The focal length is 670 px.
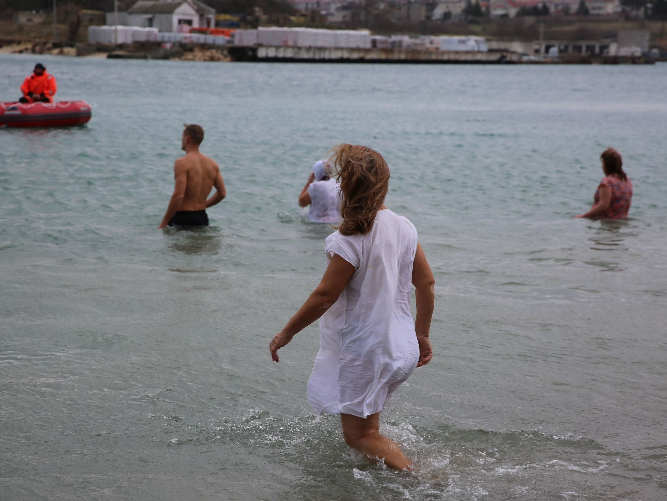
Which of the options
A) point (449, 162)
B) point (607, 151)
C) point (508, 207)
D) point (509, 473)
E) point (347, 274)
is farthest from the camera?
point (449, 162)

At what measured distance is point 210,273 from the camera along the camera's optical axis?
23.4 feet

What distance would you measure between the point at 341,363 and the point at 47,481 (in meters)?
1.65

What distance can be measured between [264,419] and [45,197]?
27.9 ft

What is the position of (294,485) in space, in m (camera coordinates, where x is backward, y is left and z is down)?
(-3.43, 0.20, 1.20)

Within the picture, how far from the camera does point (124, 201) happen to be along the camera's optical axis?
36.7 feet

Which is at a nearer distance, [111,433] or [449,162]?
[111,433]

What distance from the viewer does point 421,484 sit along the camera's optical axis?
3379 mm

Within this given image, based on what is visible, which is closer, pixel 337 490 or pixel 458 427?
pixel 337 490

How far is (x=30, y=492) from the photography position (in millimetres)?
3316

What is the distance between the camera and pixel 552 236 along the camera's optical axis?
9402 millimetres

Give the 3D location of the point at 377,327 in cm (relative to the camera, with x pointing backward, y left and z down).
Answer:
(-305, -20, 35)

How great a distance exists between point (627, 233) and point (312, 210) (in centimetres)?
448

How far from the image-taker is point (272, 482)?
3464 mm

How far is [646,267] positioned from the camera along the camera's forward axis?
7.74 meters

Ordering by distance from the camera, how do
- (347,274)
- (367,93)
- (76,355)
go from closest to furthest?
(347,274), (76,355), (367,93)

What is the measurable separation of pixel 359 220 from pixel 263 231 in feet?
21.4

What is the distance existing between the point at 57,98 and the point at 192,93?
8.61 meters

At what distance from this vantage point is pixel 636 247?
870cm

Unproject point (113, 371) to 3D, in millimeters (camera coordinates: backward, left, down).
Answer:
(-4660, 1533, 846)

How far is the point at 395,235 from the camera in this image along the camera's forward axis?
3.03 metres

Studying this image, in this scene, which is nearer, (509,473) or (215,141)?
(509,473)

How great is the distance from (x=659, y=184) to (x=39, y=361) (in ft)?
43.9
